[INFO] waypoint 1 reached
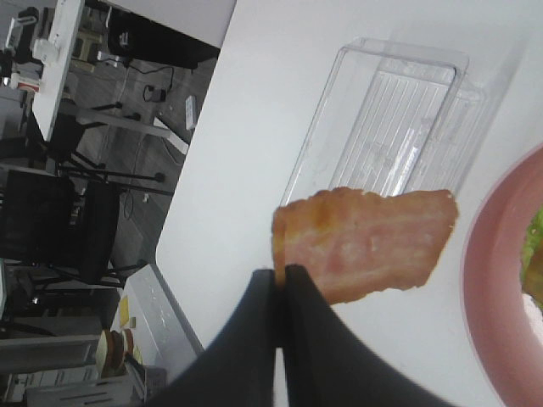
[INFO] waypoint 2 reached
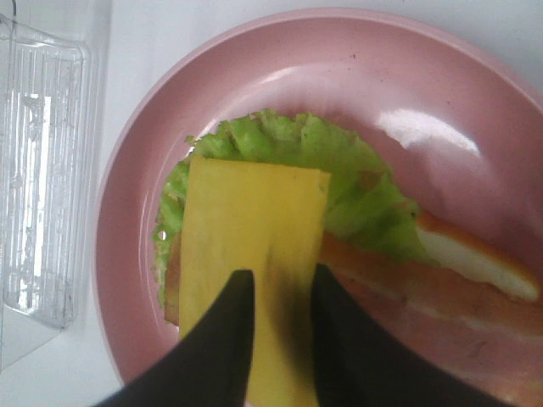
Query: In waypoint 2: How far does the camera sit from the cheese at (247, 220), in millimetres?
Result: The camera is 134 mm from the cheese at (247, 220).
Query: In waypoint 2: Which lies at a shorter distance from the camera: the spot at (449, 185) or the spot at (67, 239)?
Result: The spot at (449, 185).
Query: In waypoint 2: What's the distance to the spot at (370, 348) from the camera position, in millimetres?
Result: Around 77 mm.
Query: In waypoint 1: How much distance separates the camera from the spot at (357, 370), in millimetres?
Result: 70 mm, roughly.
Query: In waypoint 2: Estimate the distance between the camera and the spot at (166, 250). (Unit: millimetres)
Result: Approximately 185 mm.
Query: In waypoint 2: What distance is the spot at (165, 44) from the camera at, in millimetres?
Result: Around 215 mm.
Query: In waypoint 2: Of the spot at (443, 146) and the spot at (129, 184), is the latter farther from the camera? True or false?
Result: true
